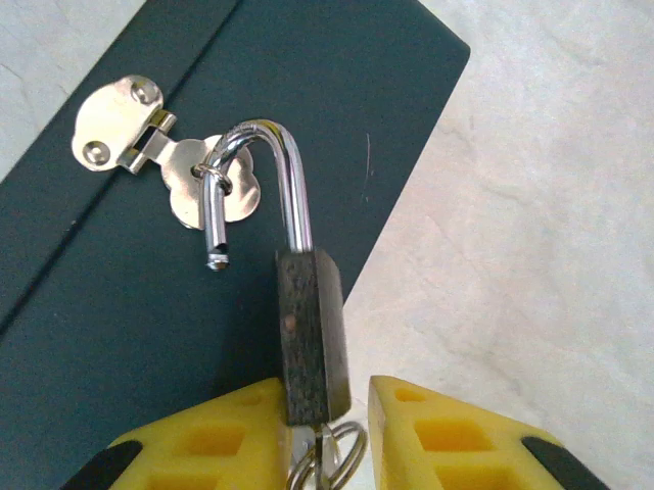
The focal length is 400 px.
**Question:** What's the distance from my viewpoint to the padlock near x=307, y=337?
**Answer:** ~7.0 cm

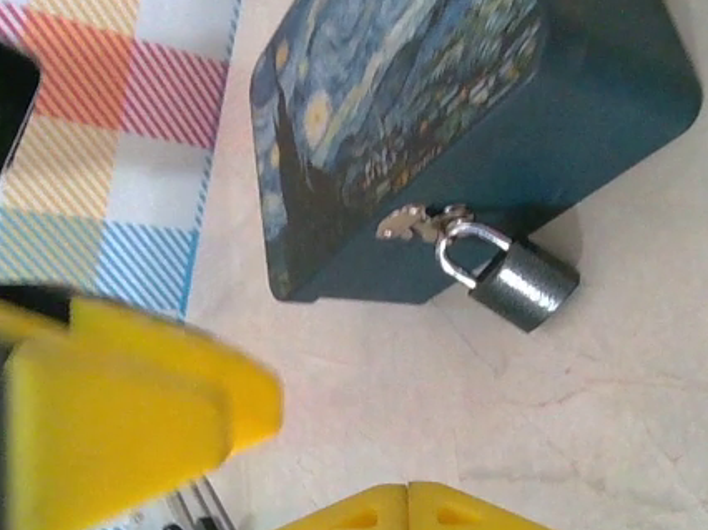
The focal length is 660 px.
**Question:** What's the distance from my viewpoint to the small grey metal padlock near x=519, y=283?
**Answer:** ~23.2 cm

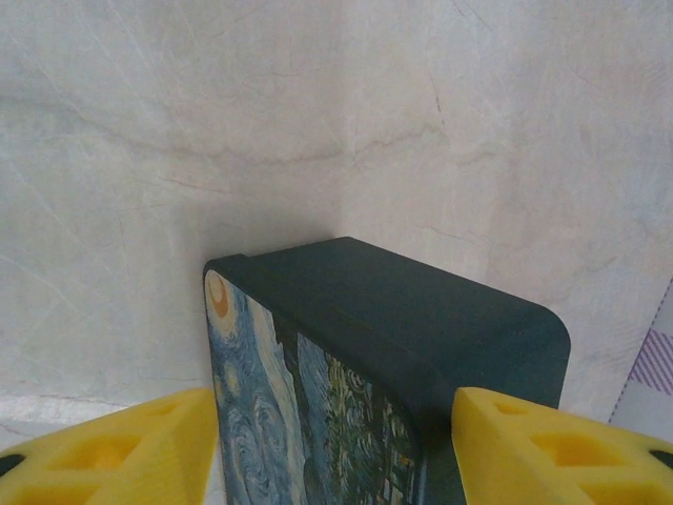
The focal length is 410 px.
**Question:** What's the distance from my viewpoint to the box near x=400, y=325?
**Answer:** ~12.6 cm

